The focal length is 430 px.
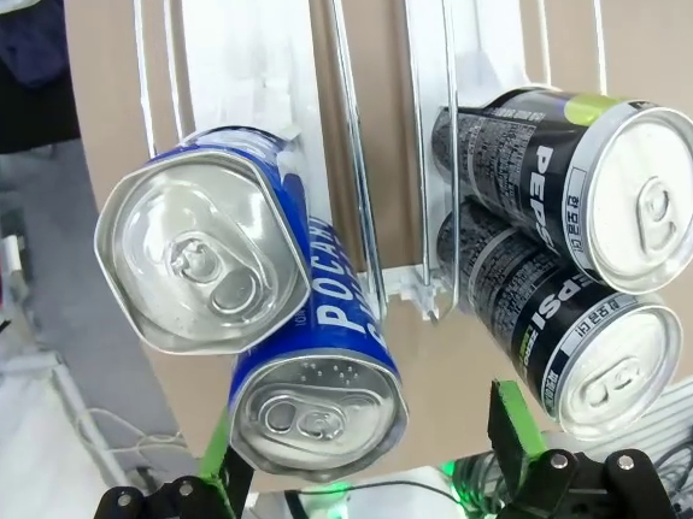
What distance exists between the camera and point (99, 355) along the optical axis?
1251 millimetres

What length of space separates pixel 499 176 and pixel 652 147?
5.6 cm

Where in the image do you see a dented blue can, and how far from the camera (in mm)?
[201,258], 93 mm

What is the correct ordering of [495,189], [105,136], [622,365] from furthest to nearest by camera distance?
[105,136] > [495,189] > [622,365]

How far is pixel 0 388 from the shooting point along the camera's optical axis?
119.7 centimetres

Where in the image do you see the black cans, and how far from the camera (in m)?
(592, 180), 0.094 m

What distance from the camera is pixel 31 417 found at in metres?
1.088

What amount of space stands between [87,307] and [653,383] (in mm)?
1418

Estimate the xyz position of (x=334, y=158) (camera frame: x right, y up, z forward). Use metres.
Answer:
(-0.007, 0.055, 0.233)

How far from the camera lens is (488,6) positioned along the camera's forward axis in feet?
0.675

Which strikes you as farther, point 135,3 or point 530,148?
point 135,3

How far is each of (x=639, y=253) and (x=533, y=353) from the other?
49 millimetres

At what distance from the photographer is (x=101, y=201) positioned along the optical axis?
22.6 cm

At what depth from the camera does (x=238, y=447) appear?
110 mm

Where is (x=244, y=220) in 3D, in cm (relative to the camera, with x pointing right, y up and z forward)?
(-2.2, 0.8, 9.2)

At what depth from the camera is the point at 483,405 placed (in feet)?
1.006

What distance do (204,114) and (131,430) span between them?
59.05 inches

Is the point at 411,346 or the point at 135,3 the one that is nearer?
the point at 135,3

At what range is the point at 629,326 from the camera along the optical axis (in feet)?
0.373
